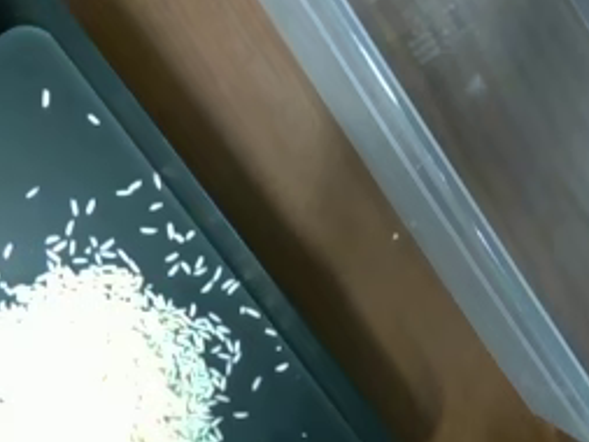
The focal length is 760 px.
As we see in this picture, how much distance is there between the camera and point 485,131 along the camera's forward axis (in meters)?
0.343

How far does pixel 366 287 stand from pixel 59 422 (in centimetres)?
14.5

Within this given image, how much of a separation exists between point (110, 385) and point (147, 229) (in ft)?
0.225

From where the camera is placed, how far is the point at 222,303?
322mm

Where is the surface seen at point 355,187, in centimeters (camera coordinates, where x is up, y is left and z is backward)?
(1.4, -2.5, -33.5)

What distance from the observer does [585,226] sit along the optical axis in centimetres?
35.0

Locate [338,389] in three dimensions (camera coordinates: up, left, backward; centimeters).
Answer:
(-7.3, -1.8, -32.5)

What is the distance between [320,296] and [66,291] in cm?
10.9

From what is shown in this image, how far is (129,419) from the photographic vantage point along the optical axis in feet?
1.033

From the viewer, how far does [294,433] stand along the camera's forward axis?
32.7 cm

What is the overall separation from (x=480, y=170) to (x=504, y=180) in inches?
0.45

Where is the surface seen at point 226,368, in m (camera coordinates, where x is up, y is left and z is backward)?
(-0.064, 0.030, -0.322)

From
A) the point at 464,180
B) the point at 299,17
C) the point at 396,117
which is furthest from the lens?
the point at 464,180

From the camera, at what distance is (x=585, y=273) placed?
35.0 centimetres

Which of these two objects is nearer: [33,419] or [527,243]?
[33,419]

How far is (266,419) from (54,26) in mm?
187

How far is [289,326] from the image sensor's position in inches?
12.75

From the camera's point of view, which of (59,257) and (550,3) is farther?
(550,3)

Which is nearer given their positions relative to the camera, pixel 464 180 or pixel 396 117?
pixel 396 117

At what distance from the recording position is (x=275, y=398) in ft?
1.069

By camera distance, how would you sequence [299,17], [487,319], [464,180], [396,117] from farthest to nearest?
1. [464,180]
2. [487,319]
3. [299,17]
4. [396,117]

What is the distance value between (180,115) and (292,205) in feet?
0.201

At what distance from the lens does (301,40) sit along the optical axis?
0.308 meters
